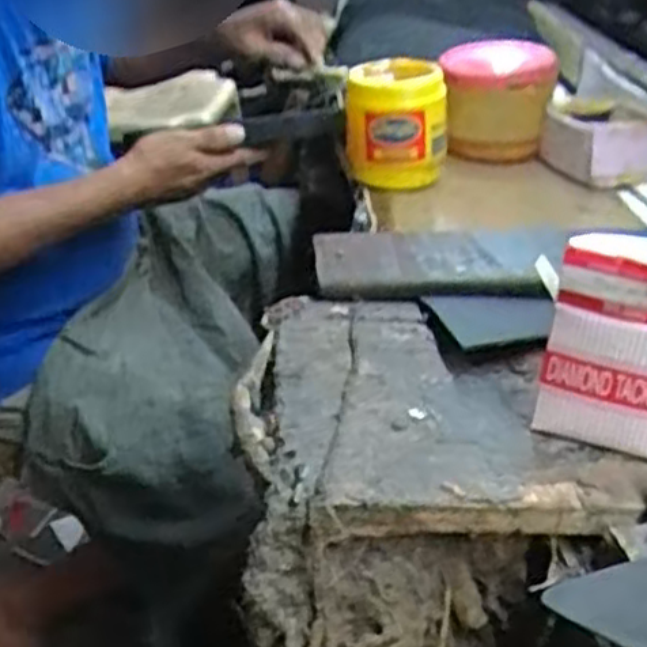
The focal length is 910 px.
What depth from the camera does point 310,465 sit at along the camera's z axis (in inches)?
19.05

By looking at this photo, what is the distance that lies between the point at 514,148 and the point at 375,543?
1.817ft

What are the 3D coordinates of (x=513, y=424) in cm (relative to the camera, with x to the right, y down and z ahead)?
(11.2, 6.0, 53.4)

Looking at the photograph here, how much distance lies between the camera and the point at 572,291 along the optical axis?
1.589 feet

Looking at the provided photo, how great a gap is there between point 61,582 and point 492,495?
788 millimetres

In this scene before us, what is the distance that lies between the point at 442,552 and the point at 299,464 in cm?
9.5

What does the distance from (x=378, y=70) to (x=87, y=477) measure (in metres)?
0.51

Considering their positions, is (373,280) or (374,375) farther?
(373,280)

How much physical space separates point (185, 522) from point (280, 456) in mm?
494

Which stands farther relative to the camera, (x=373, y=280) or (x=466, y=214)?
(x=466, y=214)

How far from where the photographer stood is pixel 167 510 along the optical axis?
953 millimetres

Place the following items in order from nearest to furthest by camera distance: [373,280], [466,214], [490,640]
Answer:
1. [490,640]
2. [373,280]
3. [466,214]

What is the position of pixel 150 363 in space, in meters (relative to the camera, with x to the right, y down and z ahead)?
(-0.185, 0.043, 0.967)

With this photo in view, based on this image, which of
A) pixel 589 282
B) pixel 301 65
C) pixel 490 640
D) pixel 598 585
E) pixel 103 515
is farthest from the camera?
pixel 301 65

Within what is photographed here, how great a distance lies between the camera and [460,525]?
1.544ft

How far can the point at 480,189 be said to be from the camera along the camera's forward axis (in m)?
0.87

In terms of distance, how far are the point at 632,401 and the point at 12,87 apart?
62.9 centimetres

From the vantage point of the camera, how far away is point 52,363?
3.091 ft

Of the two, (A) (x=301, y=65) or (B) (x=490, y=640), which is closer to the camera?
(B) (x=490, y=640)

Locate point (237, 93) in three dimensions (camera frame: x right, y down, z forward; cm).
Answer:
(-19.8, -52.9, 208.8)

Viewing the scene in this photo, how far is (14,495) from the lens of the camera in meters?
1.43

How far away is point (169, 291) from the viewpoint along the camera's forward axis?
3.529 ft

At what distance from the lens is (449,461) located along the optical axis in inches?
19.73
